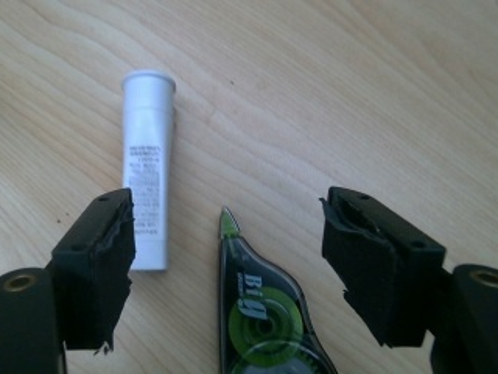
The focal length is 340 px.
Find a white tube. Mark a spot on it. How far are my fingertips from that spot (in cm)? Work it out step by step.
Where the fingertips would meet: pixel (226, 206), depth ≈ 11.2 cm
White tube: pixel (147, 167), depth ≈ 14.5 cm
Forward = object depth − fingertip depth = 14.5 − 11.2 = 3.3 cm
Right of the fingertips ≈ -3.2 cm
Down from the fingertips ≈ -1.5 cm
Distance = √(forward² + right² + down²) = √(3.3² + (-3.2)² + (-1.5)²) = 4.8 cm
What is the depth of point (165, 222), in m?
0.14
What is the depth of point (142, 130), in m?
0.15
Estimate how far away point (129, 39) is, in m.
0.19
